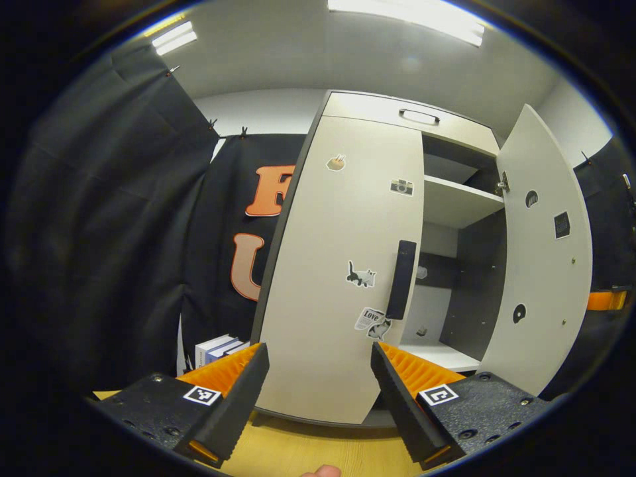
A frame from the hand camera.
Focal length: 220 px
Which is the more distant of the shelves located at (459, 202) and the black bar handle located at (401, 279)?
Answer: the shelves
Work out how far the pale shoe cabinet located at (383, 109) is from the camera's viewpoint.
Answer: 18.2 in
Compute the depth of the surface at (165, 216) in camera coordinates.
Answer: 30.5 in
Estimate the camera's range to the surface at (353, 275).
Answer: 14.1 in
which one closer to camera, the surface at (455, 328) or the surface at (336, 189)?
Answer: the surface at (336, 189)
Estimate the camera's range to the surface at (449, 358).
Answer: 15.5 in
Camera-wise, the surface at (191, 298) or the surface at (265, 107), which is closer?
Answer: the surface at (191, 298)
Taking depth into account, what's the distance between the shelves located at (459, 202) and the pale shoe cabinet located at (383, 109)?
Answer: 13.8 in
